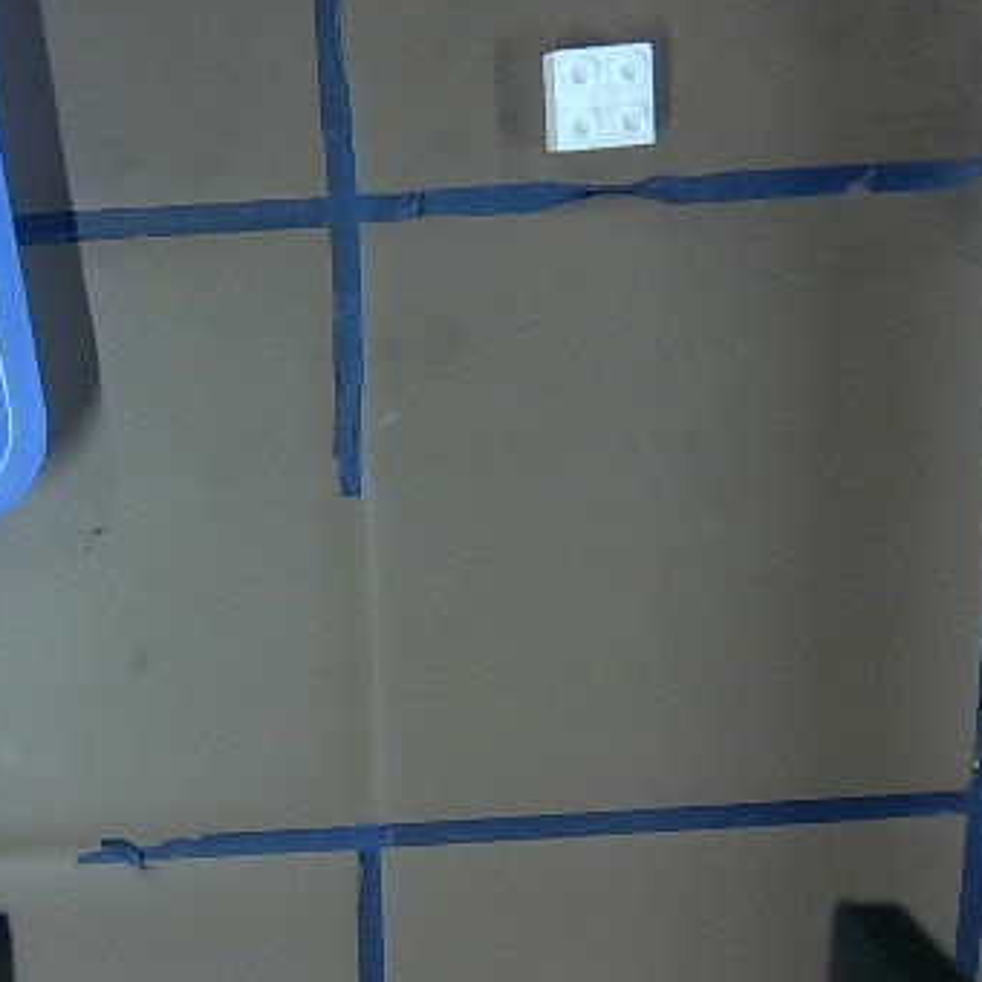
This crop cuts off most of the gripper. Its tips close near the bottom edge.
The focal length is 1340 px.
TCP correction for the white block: Right 0.079m / up 0.145m.
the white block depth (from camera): 0.432m.
